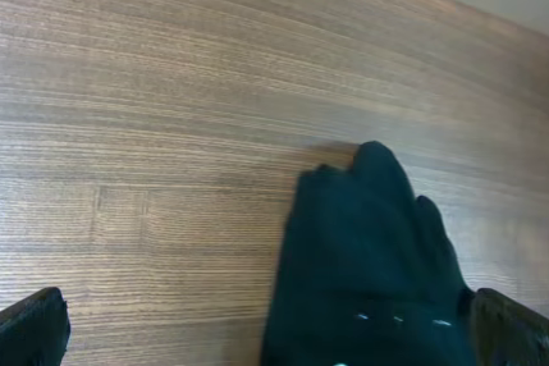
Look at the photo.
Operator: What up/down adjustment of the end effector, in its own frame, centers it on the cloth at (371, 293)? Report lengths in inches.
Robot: Move 6.6in down.
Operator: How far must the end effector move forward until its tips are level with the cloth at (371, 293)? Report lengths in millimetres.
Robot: It's 180mm.
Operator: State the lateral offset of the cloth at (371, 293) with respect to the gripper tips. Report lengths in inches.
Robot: I'd say 3.1in to the right.
